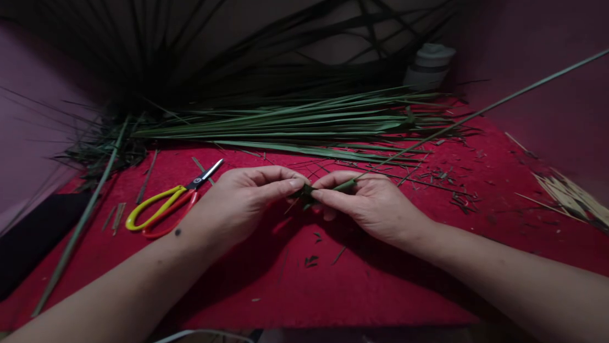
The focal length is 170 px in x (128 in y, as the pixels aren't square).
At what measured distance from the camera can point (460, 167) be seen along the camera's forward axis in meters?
0.231

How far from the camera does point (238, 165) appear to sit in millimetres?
316

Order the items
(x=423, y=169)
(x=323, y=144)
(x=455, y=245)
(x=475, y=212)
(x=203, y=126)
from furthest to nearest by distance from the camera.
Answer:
(x=203, y=126) > (x=323, y=144) > (x=423, y=169) > (x=475, y=212) > (x=455, y=245)

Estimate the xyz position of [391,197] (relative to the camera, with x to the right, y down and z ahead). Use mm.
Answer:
(75, 29, 146)

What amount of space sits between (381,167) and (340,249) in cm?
15.3

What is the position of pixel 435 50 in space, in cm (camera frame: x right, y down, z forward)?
(24.0, -29.5, 27.6)

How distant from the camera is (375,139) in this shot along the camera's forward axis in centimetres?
28.7

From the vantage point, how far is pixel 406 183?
23.1 cm

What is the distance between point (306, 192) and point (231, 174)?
0.254ft

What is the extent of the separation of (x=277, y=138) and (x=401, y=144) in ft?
0.716

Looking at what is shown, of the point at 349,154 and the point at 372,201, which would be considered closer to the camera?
the point at 372,201

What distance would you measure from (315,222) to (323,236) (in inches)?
0.90

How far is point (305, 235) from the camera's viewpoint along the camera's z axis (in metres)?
0.218

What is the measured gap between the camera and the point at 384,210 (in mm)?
142

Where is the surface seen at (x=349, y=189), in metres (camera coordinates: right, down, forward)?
(0.044, 0.023, 0.170)

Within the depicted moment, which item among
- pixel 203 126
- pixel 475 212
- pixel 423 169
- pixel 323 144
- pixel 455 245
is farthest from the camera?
pixel 203 126

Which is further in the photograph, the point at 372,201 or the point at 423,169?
the point at 423,169

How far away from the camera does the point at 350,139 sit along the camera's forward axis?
0.967 feet

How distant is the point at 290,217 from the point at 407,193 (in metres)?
0.161

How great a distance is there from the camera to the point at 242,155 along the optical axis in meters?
0.330

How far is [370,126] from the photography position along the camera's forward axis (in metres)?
0.288

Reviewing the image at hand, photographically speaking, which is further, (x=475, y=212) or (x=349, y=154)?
(x=349, y=154)

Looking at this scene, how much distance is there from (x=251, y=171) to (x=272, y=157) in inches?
5.60
